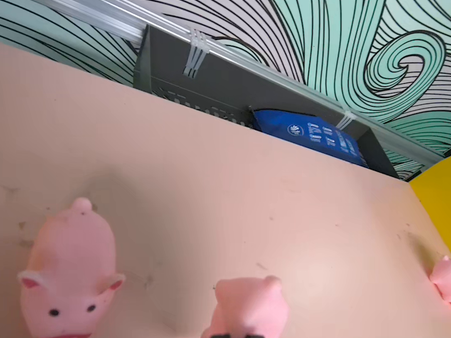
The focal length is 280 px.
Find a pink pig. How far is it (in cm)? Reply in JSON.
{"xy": [69, 279], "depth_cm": 9.9}
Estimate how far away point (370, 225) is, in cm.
27.9
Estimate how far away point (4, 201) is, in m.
0.123
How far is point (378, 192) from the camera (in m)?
0.328
